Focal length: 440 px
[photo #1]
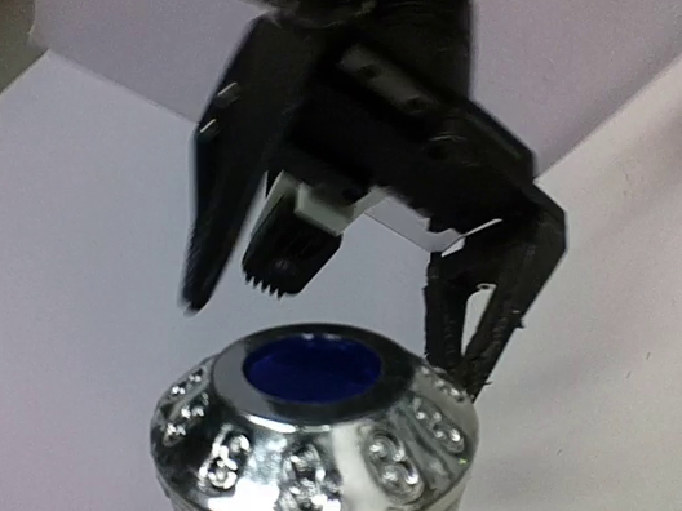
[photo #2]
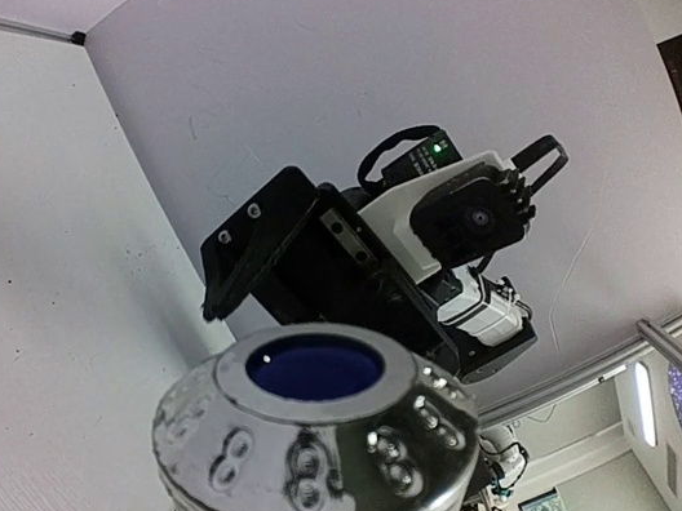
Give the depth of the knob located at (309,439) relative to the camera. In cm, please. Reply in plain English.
Approximately 5 cm.
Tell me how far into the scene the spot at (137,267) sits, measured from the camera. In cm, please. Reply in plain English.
61 cm from the camera.
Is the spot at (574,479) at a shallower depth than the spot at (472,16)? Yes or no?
No
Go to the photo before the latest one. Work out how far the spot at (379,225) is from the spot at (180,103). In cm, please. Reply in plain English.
Close to 47 cm.
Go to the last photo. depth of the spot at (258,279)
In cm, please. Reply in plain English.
Somewhere near 17 cm.
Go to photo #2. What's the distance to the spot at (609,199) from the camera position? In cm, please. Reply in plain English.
Roughly 69 cm from the viewpoint.
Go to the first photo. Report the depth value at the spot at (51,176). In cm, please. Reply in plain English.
59 cm from the camera.
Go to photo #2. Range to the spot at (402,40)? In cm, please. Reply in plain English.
Depth: 67 cm.
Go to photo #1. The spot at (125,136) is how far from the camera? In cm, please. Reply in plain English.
Somewhere near 71 cm.
